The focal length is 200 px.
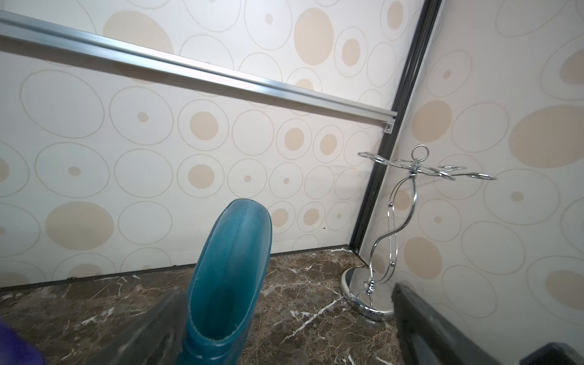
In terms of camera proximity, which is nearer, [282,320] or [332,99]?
[282,320]

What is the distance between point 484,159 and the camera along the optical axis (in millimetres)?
456

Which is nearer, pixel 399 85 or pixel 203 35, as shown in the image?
pixel 203 35

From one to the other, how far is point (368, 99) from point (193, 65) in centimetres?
46.1

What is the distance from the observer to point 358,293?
50.1cm

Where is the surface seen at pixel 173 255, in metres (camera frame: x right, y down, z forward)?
(-0.295, 0.175, 0.519)

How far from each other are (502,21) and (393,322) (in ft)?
2.165

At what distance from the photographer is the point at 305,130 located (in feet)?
1.803

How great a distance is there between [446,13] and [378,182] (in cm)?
45.7

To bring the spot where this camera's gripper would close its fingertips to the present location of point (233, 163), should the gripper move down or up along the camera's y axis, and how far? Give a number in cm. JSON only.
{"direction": "up", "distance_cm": 9.3}

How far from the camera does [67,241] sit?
419mm

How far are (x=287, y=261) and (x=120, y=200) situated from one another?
0.426 m

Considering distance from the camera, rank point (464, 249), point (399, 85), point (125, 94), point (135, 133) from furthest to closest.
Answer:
point (399, 85) → point (464, 249) → point (135, 133) → point (125, 94)

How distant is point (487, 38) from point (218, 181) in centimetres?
68.9

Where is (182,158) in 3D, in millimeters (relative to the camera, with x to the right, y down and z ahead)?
(-240, -47, 457)

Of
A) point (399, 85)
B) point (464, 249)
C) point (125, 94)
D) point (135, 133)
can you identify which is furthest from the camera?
point (399, 85)

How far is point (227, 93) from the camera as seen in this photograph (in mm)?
446

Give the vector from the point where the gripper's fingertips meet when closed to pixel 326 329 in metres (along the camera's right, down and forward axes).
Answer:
(0.076, 0.236, 0.329)

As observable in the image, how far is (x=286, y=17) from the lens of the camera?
438 millimetres

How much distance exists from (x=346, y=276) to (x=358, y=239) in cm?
23.3

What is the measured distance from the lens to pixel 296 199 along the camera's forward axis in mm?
620

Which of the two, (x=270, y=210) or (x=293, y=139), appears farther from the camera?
(x=270, y=210)

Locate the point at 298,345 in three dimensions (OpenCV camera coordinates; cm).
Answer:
(1.7, 28.7, 38.2)

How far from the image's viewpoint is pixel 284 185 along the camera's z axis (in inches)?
23.07

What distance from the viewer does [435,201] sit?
545 mm

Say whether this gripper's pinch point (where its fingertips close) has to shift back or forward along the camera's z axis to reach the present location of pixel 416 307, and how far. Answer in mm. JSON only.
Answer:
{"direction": "back", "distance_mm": 17}

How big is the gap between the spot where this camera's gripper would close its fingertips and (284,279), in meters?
0.468
